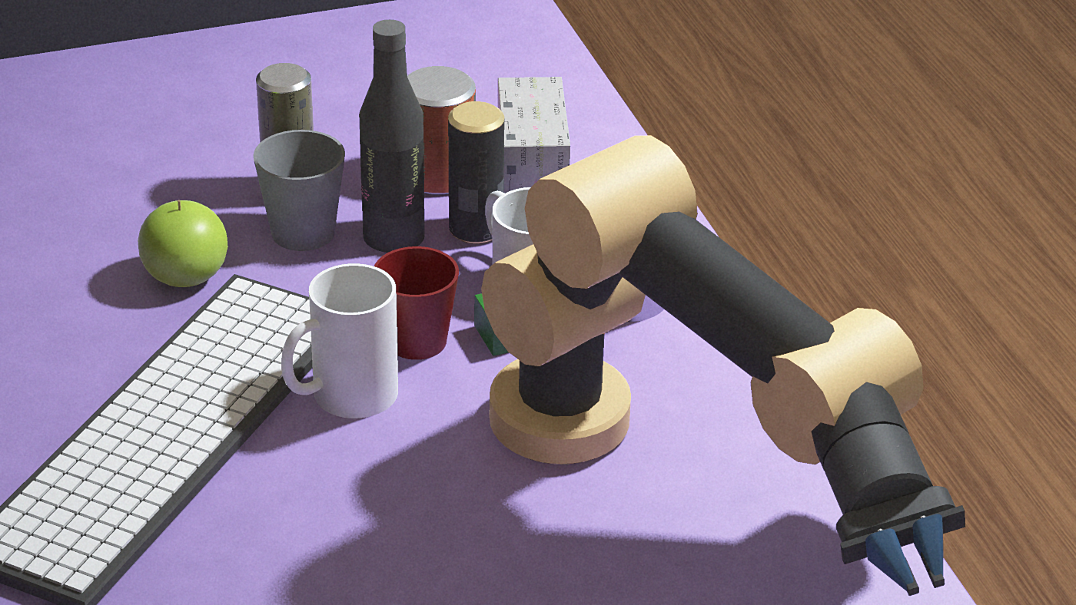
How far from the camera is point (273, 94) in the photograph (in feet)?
7.326

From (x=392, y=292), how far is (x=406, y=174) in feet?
0.732

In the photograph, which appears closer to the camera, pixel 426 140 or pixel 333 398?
pixel 333 398

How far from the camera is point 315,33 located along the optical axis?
2580 mm

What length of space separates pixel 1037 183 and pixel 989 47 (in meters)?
0.408

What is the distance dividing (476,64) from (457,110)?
0.339 meters

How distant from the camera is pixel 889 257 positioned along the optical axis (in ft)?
11.134

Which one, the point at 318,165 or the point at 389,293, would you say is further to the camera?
the point at 318,165

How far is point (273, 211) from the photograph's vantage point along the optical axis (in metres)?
2.222

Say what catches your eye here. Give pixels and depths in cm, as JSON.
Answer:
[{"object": "box", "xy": [533, 129], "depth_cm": 228.7}]

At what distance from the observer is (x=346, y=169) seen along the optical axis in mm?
2362

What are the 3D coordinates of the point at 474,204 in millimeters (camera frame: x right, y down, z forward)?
(-60, -93, 2228)

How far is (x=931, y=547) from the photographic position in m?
1.743

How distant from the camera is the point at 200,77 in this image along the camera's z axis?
2.501 metres

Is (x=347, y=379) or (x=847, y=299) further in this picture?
(x=847, y=299)

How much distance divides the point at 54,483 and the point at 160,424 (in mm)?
108

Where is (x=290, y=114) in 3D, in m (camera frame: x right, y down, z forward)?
(-0.238, -0.181, 2.247)

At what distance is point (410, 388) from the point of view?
2079mm
